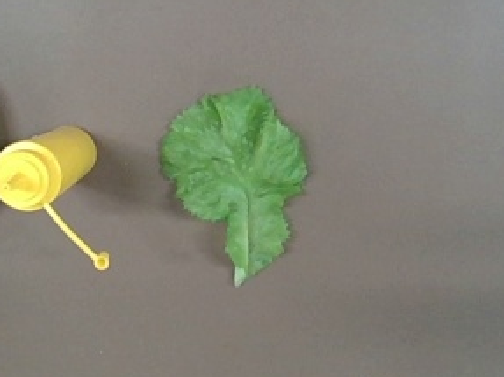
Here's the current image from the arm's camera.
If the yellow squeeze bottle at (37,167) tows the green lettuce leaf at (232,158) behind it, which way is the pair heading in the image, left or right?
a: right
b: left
b
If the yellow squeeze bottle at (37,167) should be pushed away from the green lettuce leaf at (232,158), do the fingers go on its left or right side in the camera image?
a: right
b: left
a
